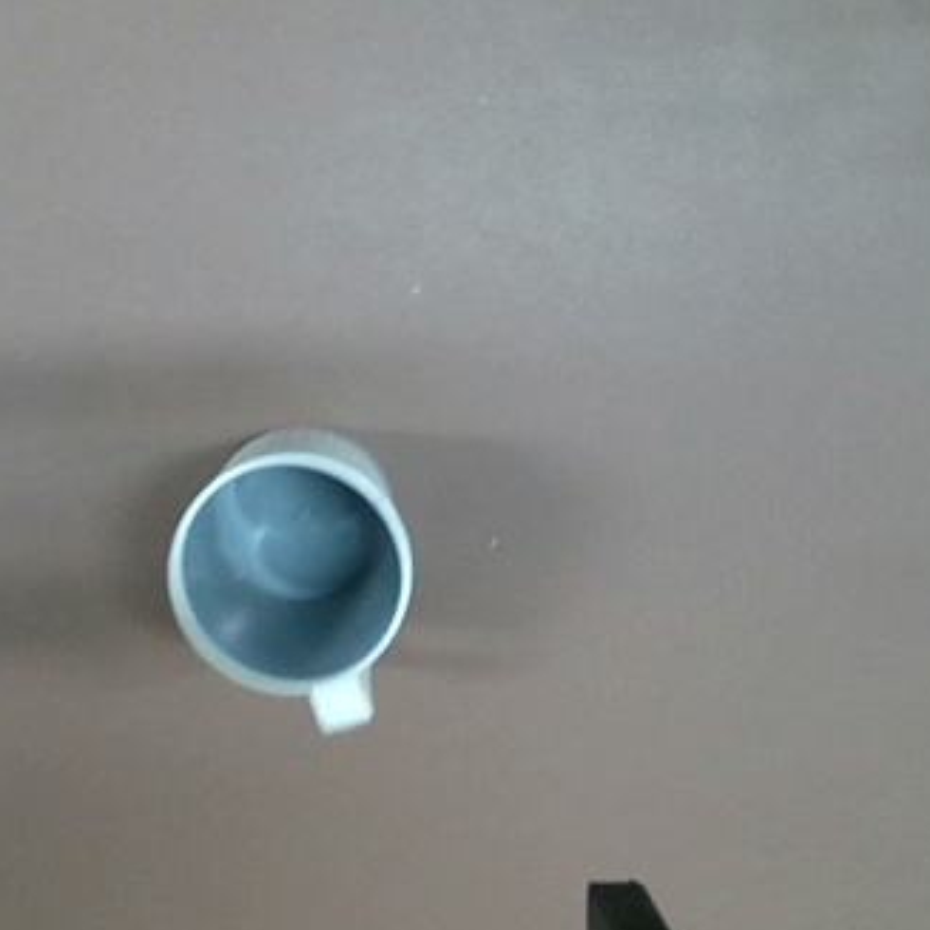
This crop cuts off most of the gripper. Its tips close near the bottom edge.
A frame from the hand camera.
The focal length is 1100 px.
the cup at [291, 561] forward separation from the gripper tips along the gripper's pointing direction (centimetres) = 30.6
